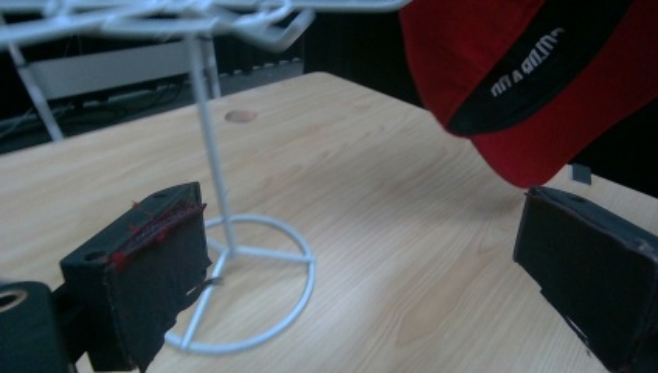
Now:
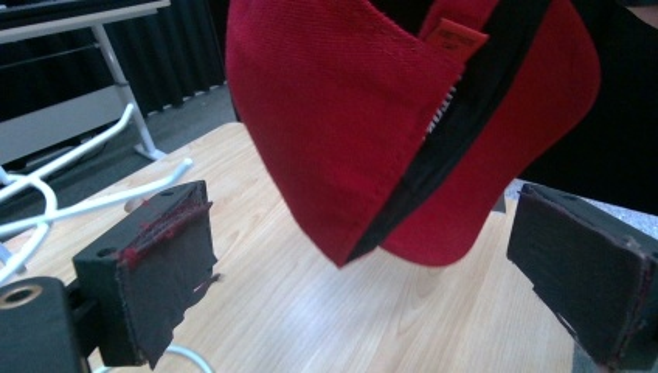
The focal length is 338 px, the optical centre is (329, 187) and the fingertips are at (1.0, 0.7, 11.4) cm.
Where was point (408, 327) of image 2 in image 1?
[489, 249]
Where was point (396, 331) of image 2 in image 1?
[477, 250]
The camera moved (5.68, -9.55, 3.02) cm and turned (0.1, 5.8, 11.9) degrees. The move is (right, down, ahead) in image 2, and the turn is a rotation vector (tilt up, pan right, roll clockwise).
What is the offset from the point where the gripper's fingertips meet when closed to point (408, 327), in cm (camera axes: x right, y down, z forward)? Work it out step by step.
Same point in image 1: (489, 249)
Lens distortion: small
Without the rotation = (489, 249) rotated by (-0.1, -5.8, -11.9) degrees = (458, 218)
Parallax in y = 218 - 327 = -109 px
Pixels from centre = 218 - 187 = 31 px
Depth = (focal length × move down - pixels from centre × move ahead) / parallax = (338 × (-9.55) - 31 × 3.02) / (-109) = (-3227.9 - 93.62) / (-109) = -3321.52 / (-109) = 30.5 cm
Right of the camera = (x - centre x) × depth / focal length = (408 - 329) × 30.5 / 338 = 7.1 cm
Down from the camera = (y - centre y) × depth / focal length = (327 - 187) × 30.5 / 338 = 12.6 cm
Offset = (right, down, depth) - fingertips = (7.1, 12.6, 30.5) - (1.0, 0.7, 11.4) = (6.1, 11.9, 19.1) cm
Between the fingers? no
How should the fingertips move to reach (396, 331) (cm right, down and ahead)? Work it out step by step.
Same point in image 1: (477, 250)
Lens distortion: small
Without the rotation = (477, 250) rotated by (-0.1, -5.8, -11.9) degrees = (447, 221)
Parallax in y = 221 - 331 = -110 px
Pixels from centre = 221 - 187 = 34 px
Depth = (focal length × move down - pixels from centre × move ahead) / parallax = (338 × (-9.55) - 34 × 3.02) / (-110) = (-3227.9 - 102.68) / (-110) = -3330.58 / (-110) = 30.3 cm
Right of the camera = (x - centre x) × depth / focal length = (396 - 329) × 30.3 / 338 = 6.0 cm
Down from the camera = (y - centre y) × depth / focal length = (331 - 187) × 30.3 / 338 = 12.9 cm
Offset = (right, down, depth) - fingertips = (6.0, 12.9, 30.3) - (1.0, 0.7, 11.4) = (5.0, 12.2, 18.9) cm
Between the fingers? no
